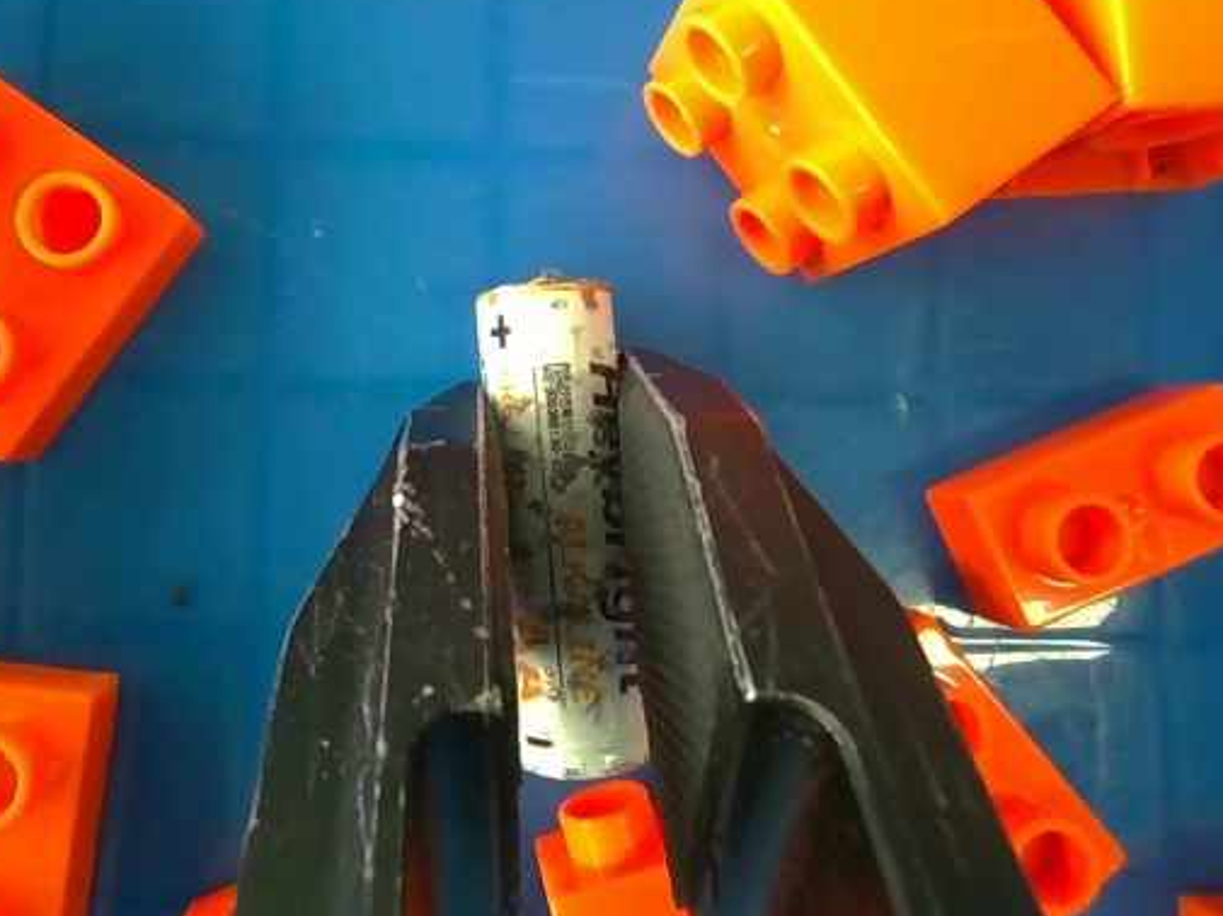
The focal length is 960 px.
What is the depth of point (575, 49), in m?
0.111
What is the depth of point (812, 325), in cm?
10.7
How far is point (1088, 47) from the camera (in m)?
0.085
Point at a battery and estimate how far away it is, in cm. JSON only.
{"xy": [560, 524], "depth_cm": 9.6}
